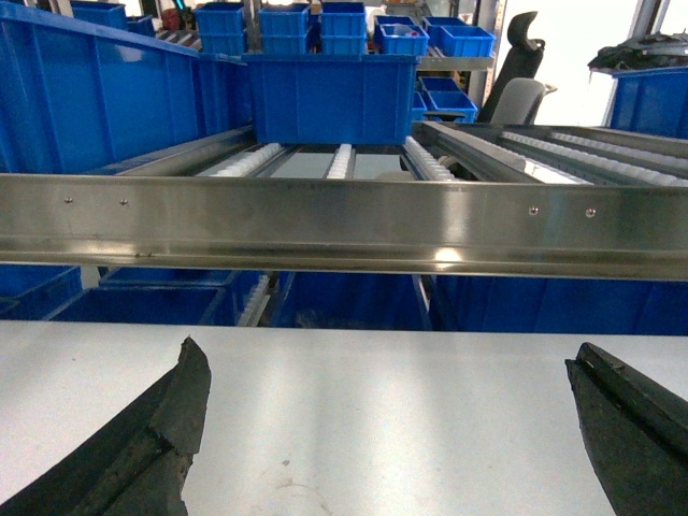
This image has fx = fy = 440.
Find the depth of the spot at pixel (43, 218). Roughly 44.0 centimeters.
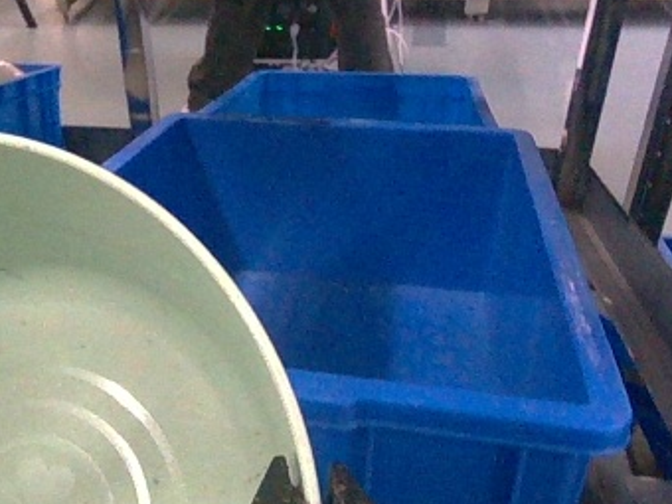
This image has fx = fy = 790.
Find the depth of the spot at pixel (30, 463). Roughly 13.6 centimeters.
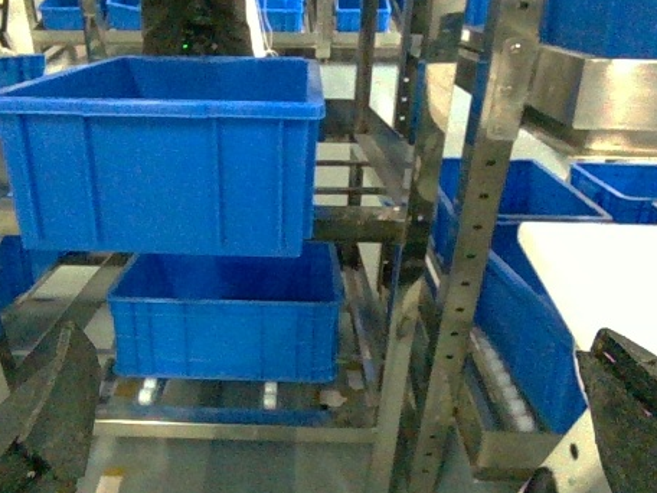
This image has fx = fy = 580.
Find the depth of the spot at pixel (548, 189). Roughly 152.2 centimeters.
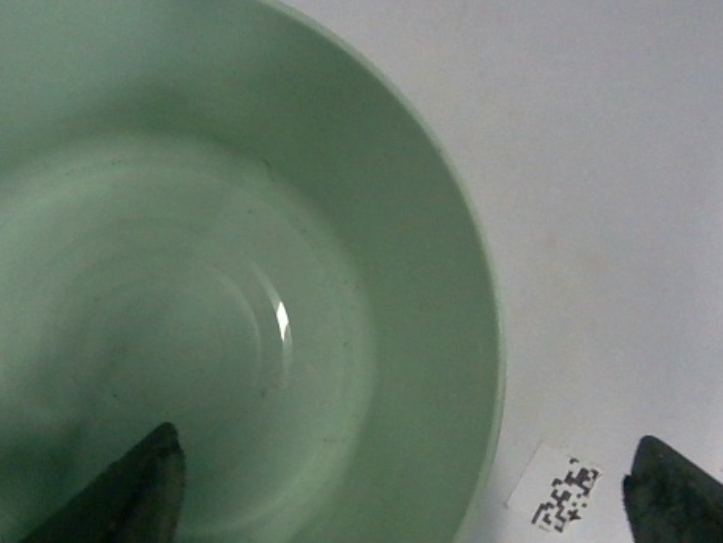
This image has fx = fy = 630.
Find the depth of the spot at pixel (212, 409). Roughly 13.3 centimeters.
